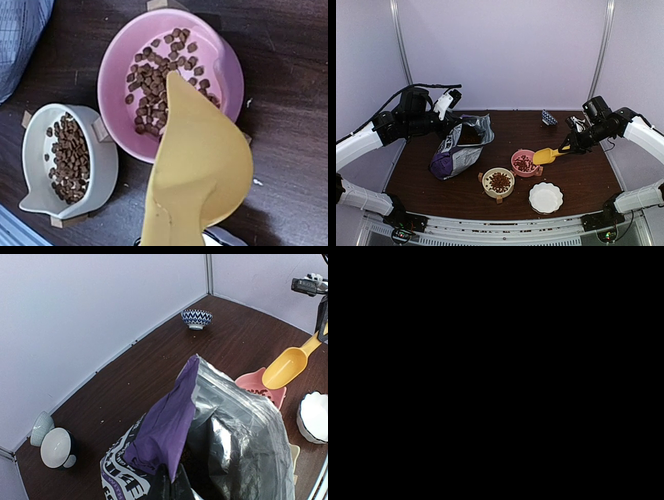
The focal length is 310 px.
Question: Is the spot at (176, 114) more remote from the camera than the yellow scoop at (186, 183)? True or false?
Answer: true

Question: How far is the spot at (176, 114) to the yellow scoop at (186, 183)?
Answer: approx. 34 mm

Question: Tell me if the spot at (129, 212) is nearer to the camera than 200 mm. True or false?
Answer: false

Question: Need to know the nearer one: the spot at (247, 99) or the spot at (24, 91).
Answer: the spot at (247, 99)

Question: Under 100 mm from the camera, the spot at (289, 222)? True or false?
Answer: false

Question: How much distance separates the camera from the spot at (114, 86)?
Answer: approx. 290 mm

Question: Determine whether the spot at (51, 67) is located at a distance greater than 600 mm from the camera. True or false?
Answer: false

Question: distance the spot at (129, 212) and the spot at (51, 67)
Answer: approx. 225 mm

